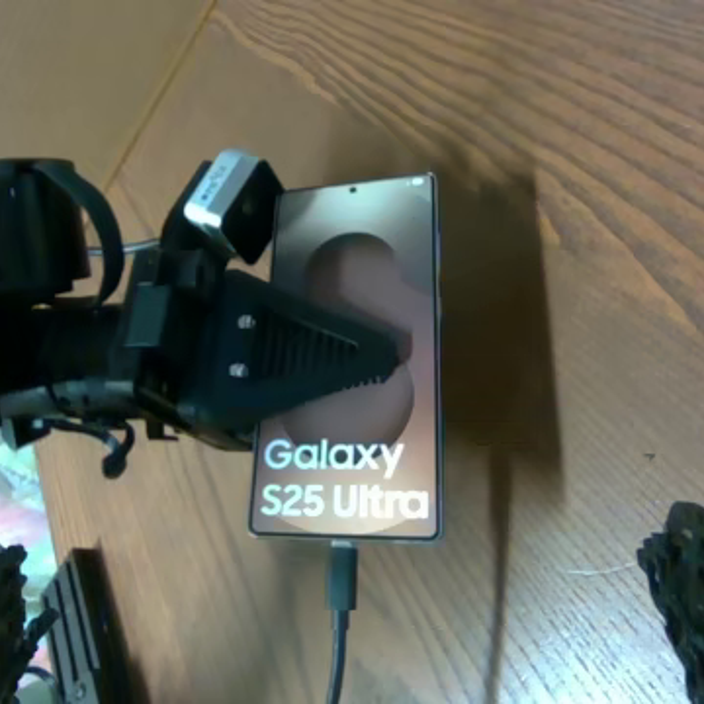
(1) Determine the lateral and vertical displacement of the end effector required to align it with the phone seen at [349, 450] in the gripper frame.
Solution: 13 millimetres right, 71 millimetres down
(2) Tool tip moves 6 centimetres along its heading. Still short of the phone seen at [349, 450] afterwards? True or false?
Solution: True
